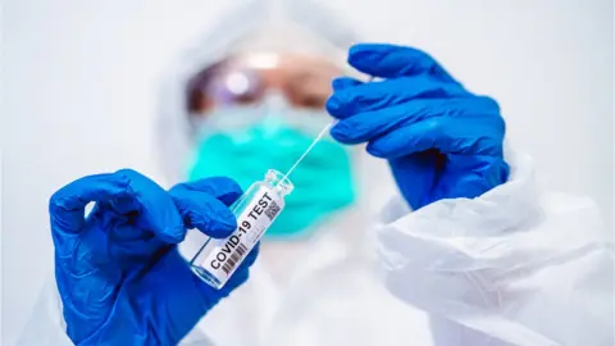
Range to the blue latex glove at x=420, y=124? Answer in inches.
=> Looks like 27.5 inches.
Is point x=408, y=245 out past 40 inches from the camera?
=> no
For this image, is the camera closer to the plastic vial or not, when compared with the safety goggles?
=> yes
Which one is less deep in the scene, point x=338, y=195 or point x=449, y=222?
=> Point x=449, y=222 is nearer.
What is the distance between the blue latex glove at x=420, y=124 and point x=338, y=195, measured point to point? Answer in inches.
=> Straight line: 6.6 inches.
How far is the green face mask at x=279, y=155 to the safety goggles at x=262, y=82? Answer in inches.
=> My estimate is 2.6 inches.
